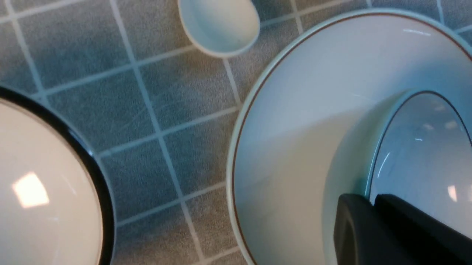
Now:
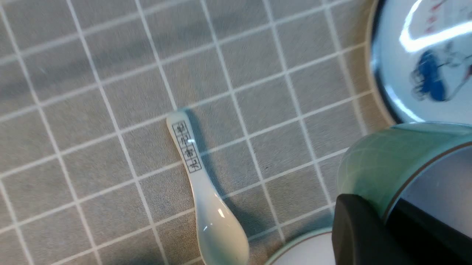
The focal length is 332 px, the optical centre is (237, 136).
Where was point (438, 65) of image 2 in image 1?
out of view
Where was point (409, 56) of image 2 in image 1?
out of view
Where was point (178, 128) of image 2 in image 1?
out of view
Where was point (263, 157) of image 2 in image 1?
out of view
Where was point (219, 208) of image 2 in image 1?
out of view
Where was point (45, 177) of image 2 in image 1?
out of view
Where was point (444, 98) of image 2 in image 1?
out of view
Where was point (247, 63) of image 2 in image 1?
out of view
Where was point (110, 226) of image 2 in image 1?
out of view
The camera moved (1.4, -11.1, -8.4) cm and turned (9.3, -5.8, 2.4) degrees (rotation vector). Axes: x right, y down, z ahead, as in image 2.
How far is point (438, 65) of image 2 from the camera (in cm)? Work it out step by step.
Match in image 1: out of view, so can't triangulate
Depth: about 29.1 cm
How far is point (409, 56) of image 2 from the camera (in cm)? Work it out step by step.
Match in image 1: out of view, so can't triangulate
Depth: about 28.7 cm
